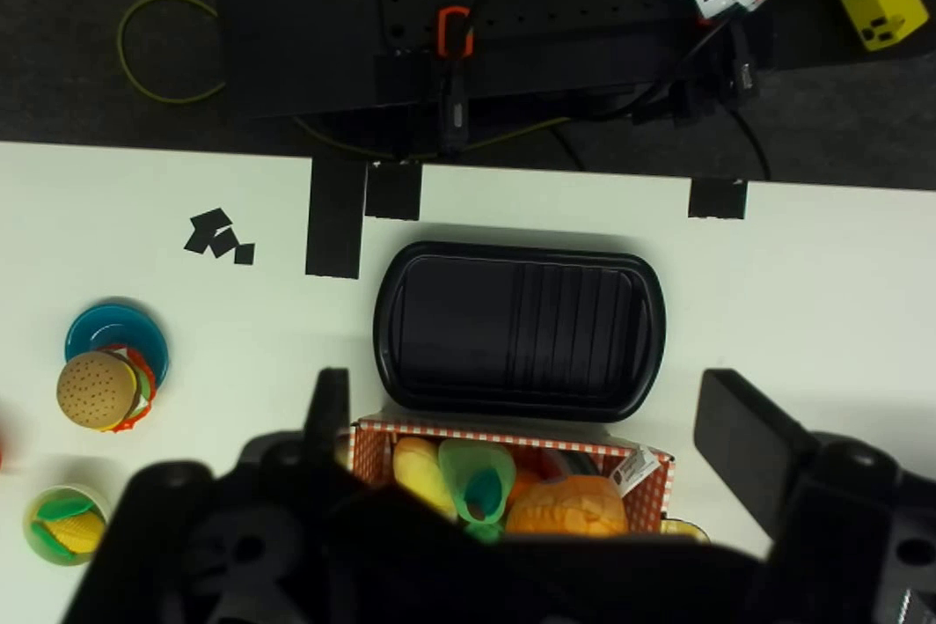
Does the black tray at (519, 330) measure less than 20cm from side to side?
yes
